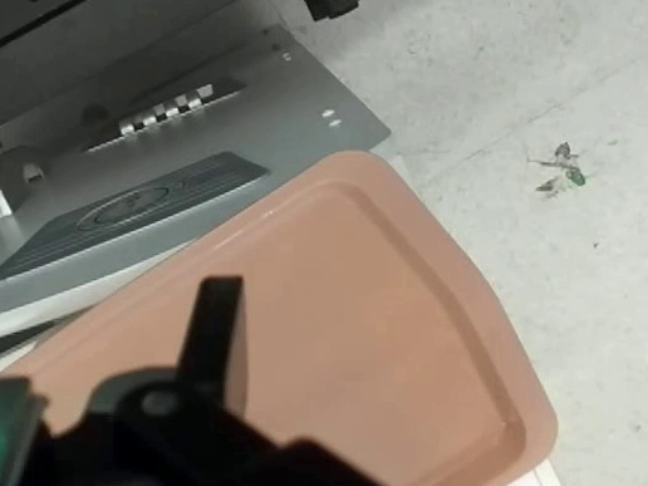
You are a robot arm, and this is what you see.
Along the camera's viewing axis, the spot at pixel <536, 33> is 121.7 cm out.
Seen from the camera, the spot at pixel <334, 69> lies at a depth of 120.5 cm.
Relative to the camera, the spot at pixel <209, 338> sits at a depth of 13.6 cm.
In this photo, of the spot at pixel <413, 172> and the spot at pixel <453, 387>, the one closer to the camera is the spot at pixel <453, 387>.
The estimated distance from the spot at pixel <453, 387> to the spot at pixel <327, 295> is 6.4 cm.
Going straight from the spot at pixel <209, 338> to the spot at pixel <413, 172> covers 113.4 cm.
